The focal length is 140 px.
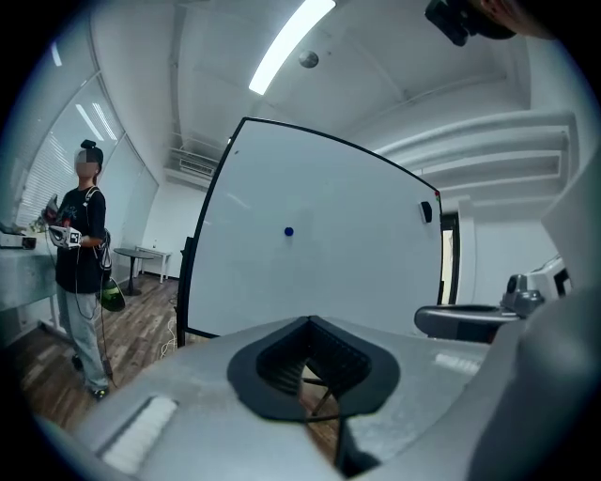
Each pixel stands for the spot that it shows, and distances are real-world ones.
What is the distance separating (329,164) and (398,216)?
405 mm

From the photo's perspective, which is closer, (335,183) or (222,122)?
(335,183)

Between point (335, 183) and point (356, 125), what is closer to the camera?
point (335, 183)

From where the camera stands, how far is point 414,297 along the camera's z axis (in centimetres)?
57.0

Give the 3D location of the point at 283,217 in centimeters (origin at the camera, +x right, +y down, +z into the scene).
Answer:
(-6.9, -8.7, 49.0)

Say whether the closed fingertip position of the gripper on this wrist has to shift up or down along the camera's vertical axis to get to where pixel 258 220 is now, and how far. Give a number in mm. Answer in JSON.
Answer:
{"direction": "up", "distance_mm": 129}

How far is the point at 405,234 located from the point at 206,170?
431.1 centimetres

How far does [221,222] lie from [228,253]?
111mm

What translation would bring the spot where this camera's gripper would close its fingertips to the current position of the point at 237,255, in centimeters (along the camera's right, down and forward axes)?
(-22.7, -1.0, 33.6)

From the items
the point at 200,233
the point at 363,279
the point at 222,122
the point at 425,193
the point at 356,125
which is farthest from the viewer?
the point at 222,122

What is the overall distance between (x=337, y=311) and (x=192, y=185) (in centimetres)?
472.6

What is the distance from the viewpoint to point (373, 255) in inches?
21.43

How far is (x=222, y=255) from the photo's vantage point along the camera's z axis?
1.431ft

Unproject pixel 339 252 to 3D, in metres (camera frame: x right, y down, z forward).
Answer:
(0.136, 0.038, 0.516)

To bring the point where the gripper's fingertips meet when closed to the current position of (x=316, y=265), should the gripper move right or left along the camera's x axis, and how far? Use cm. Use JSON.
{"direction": "right", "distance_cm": 4.2}

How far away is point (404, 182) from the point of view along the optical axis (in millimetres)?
637

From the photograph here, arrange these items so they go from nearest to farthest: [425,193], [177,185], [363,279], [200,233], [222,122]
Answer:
1. [200,233]
2. [363,279]
3. [425,193]
4. [222,122]
5. [177,185]

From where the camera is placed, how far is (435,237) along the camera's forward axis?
64.6 cm

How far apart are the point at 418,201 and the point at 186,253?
109.7cm

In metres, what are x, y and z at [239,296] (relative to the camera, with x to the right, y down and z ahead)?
(-0.209, 0.181, 0.432)

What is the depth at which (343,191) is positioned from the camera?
0.551 meters

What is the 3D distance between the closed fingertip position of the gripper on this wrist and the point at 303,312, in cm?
40.4

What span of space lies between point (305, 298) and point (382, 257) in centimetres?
36.1

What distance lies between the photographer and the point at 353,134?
61.97 inches

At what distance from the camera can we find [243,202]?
18.49 inches

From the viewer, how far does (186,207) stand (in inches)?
126.04

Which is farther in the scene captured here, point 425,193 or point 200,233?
point 425,193
